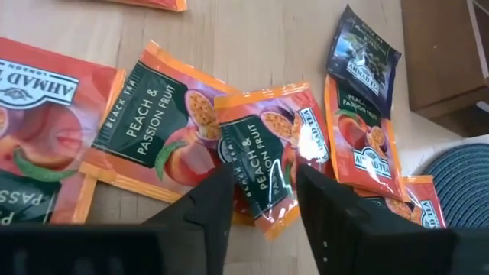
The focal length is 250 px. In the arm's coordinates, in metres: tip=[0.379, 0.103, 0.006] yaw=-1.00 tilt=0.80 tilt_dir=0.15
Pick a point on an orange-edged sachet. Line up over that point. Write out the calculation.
Orange-edged sachet: at (272, 125)
Where the gripper would land: (264, 179)
Gap right in the picture ≈ 0.006 m
Gap up in the picture ≈ 0.027 m
Picture right, in the arm's axes = (cos(yaw), sin(yaw)) = (cos(-1.00), sin(-1.00)) = (0.540, -0.841)
Picture up, in the arm's axes = (-sin(yaw), cos(yaw)) = (0.841, 0.540)
Move = gap right × picture right + gap up × picture up = 0.006 × (0.540, -0.841) + 0.027 × (0.841, 0.540) = (0.026, 0.010) m
Target = tip + move = (0.379, 0.103) + (0.026, 0.010) = (0.405, 0.113) m
Distance to move = √(0.026² + 0.010²) = 0.028 m
Already lined up (within 0.02 m)? 0.028 ≥ 0.02, so no
